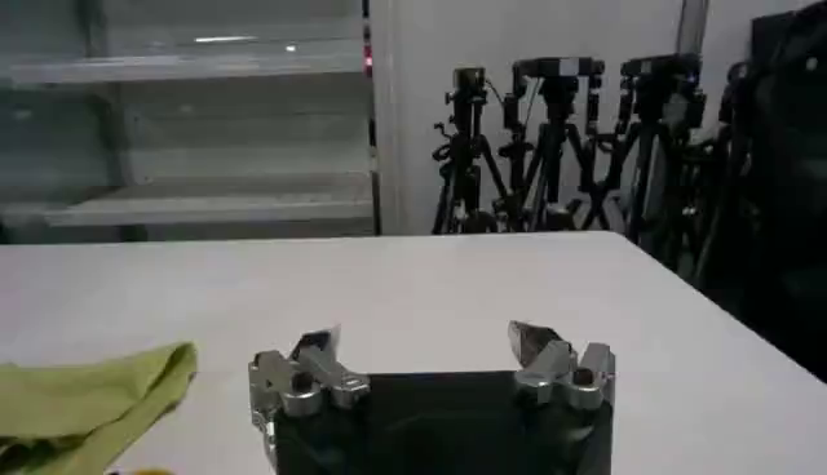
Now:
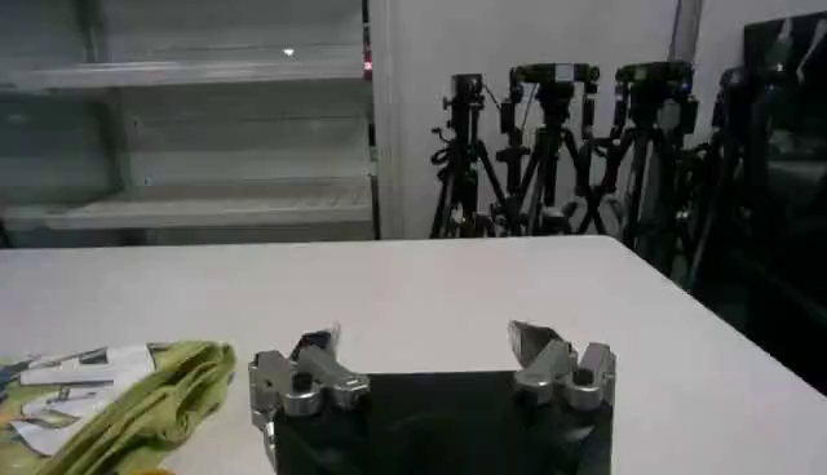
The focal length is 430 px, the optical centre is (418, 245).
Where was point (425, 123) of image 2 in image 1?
[426, 119]
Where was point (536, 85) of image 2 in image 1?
[540, 80]
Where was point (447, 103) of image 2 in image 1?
[449, 98]
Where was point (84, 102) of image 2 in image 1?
[84, 98]
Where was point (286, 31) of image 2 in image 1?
[286, 26]
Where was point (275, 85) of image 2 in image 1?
[276, 81]
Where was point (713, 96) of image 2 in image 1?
[721, 90]
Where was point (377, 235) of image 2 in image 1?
[378, 231]
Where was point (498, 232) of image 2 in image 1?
[500, 229]
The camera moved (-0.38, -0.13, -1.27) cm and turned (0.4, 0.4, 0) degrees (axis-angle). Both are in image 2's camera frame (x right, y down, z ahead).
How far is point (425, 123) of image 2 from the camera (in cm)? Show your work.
Same point in image 1: (426, 119)
Lens distortion: small
With the camera's turn undone = (426, 119) rotated by (-0.4, -0.4, 0) degrees = (423, 122)
Disparity in x = 423 - 425 = -2 px, too small to triangulate
Depth by eye ≈ 158.3 cm
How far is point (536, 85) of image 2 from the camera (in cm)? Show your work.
Same point in image 1: (540, 80)
Lens distortion: small
With the camera's turn undone = (540, 80) rotated by (-0.4, -0.4, 0) degrees = (536, 84)
Disparity in y = 84 - 85 = -1 px, too small to triangulate
Depth by eye ≈ 123.7 cm
